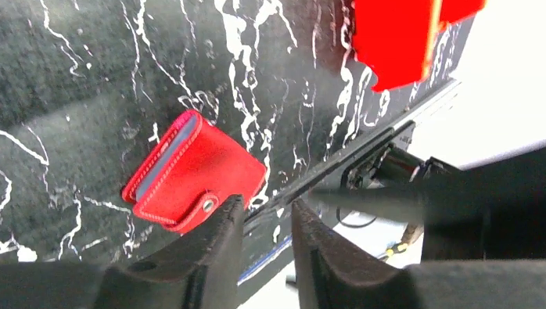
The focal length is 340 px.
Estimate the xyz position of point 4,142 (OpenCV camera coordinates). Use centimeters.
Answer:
(-12.7, -0.6, 15.7)

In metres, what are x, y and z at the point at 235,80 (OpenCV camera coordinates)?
(-0.027, -0.053, 0.247)

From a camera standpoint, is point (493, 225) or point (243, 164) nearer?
point (493, 225)

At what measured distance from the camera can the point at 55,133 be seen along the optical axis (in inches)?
6.75

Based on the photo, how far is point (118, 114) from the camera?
19.2 centimetres

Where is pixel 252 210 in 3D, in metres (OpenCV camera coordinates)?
(-0.021, 0.057, 0.344)

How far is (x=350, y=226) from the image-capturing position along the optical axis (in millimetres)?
586

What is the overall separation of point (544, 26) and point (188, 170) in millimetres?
618

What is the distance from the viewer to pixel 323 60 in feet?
1.034

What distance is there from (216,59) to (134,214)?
4.49 inches

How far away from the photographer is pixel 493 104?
64.5 centimetres

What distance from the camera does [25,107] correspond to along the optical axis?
6.18 inches

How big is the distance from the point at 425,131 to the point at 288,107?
0.463m

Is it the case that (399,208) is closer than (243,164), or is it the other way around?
(399,208)

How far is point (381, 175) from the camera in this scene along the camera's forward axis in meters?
0.518

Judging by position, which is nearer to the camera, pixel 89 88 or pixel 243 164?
pixel 89 88

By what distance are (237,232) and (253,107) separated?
16.8 cm

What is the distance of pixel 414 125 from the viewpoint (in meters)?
0.587

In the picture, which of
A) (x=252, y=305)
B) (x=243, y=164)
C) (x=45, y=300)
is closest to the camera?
(x=45, y=300)

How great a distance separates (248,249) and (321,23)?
24.6cm

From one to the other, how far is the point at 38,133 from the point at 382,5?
26.3 cm

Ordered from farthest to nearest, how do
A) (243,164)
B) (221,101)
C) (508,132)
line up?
(508,132) → (243,164) → (221,101)

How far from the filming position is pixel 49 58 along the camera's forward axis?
0.155 meters
